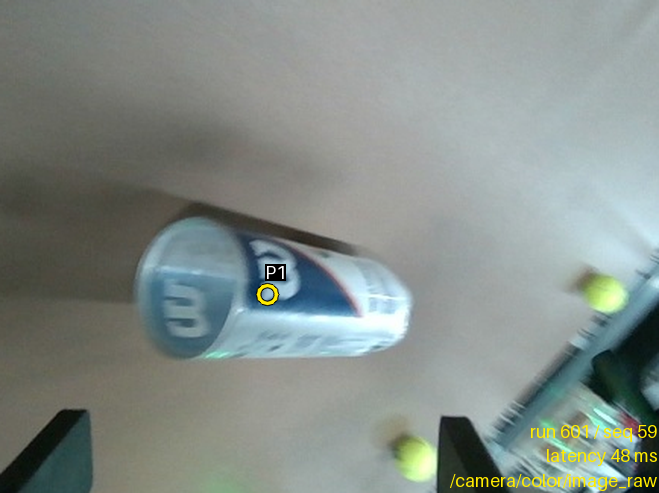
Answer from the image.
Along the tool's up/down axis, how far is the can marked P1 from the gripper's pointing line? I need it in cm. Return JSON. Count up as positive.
{"up_cm": 1.6}
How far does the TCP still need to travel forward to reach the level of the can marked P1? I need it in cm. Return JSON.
{"estimate_cm": 13.1}
